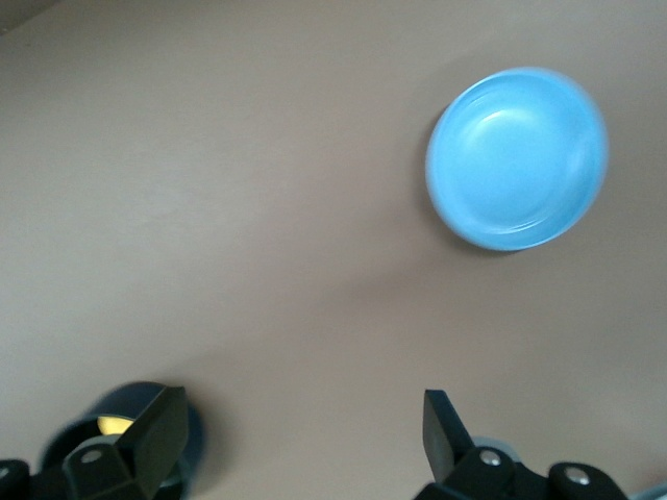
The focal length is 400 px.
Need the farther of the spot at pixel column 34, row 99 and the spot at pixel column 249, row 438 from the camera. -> The spot at pixel column 249, row 438.
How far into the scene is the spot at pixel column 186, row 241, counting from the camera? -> 49.3 cm.
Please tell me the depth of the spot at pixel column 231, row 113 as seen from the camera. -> 46.6 cm.
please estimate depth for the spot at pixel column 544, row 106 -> 45.4 cm.
